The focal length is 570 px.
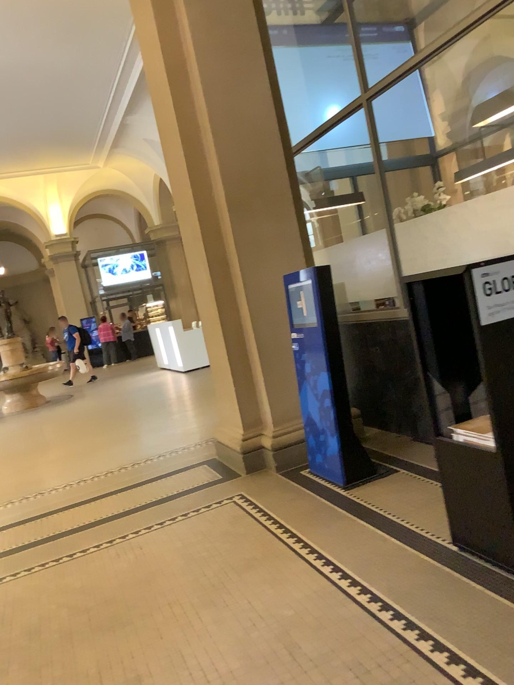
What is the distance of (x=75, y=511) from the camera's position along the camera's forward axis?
423 centimetres

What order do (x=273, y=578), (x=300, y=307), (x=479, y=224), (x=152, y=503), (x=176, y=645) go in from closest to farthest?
(x=176, y=645), (x=273, y=578), (x=479, y=224), (x=300, y=307), (x=152, y=503)

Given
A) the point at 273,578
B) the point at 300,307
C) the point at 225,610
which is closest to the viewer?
the point at 225,610

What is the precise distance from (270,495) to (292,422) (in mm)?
665

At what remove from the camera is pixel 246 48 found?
13.8 feet

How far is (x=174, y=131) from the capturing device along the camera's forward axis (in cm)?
438

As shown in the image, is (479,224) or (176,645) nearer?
(176,645)

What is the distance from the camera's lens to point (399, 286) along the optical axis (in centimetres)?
407

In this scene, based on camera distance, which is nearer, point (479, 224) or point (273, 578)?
point (273, 578)

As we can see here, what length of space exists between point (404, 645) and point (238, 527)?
1446 millimetres

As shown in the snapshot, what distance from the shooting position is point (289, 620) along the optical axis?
7.41 ft

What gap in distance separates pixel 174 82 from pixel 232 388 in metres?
2.36

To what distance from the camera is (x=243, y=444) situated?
4410 mm

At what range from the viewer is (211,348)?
4.51 metres

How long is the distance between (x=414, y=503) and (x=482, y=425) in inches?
38.6

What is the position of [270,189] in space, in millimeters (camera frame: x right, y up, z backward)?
(94, 1141, -4297)

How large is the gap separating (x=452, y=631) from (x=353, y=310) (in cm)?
300

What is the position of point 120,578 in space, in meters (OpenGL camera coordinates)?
(-0.72, -1.24, -2.95)

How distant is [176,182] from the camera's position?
14.4 ft

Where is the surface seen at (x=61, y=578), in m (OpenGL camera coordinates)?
(-1.08, -1.31, -3.13)

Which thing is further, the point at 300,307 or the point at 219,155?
the point at 219,155

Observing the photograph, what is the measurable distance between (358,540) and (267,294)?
80.5 inches

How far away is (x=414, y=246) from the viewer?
3885 mm
